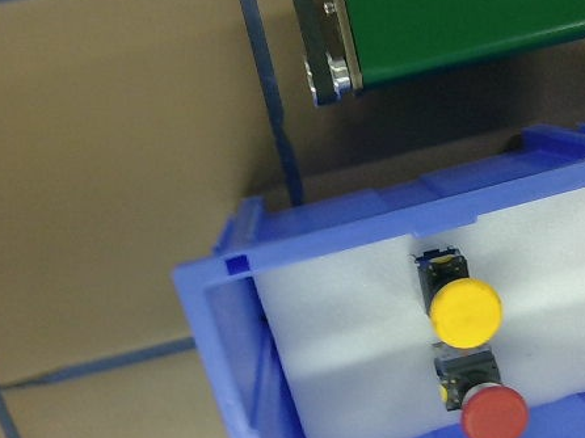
The yellow button at pixel (466, 308) is approximately 1.5 inches in width.
The 3D distance between the yellow button at pixel (466, 308) and the red-capped button at pixel (495, 413) comes to 2.4 inches.
The camera sees the yellow button at pixel (466, 308) at a depth of 12.9 inches.
